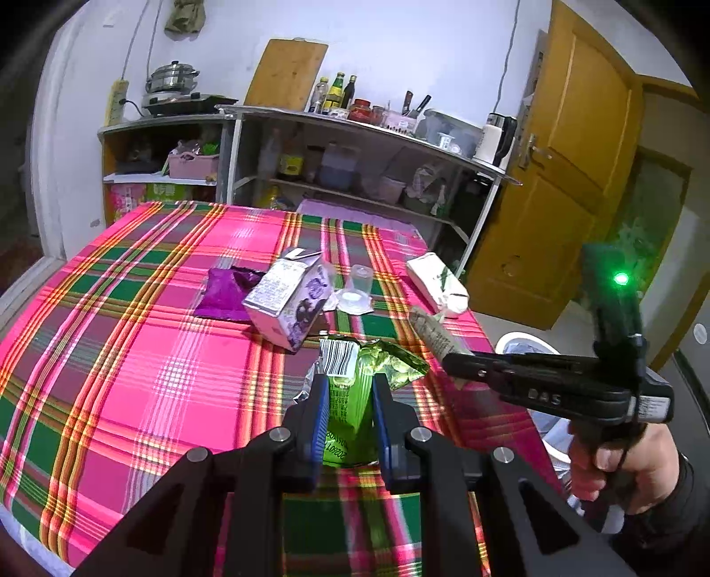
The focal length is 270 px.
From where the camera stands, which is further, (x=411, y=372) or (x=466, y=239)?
(x=466, y=239)

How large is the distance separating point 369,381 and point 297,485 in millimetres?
61

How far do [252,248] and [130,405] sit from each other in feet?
0.874

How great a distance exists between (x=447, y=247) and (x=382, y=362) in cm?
135.8

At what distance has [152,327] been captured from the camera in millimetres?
204

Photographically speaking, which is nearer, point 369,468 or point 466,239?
point 369,468

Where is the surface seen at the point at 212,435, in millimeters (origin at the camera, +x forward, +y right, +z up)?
(152, -93, -84)

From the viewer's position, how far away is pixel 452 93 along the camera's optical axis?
100.3 centimetres

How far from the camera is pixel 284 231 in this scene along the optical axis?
1.379 ft

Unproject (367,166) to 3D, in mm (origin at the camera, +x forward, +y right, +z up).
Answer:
(1260, 78, 737)

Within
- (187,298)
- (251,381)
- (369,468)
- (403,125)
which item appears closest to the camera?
(369,468)

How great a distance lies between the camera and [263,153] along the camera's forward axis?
104.9cm

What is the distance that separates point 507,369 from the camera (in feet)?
0.477

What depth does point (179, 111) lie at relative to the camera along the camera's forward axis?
2.269 feet

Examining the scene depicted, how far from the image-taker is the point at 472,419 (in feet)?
0.700

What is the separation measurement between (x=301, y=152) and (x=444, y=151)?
655 millimetres

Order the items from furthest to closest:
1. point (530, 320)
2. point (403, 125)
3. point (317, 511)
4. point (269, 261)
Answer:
point (530, 320) > point (403, 125) > point (269, 261) > point (317, 511)

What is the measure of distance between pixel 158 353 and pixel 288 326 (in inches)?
4.66

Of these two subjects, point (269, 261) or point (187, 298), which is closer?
point (187, 298)

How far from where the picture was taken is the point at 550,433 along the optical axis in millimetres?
352

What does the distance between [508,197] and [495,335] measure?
2.283ft

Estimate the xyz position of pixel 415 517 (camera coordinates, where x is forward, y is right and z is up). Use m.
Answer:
(0.137, 0.042, -0.135)

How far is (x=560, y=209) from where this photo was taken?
39.91 inches
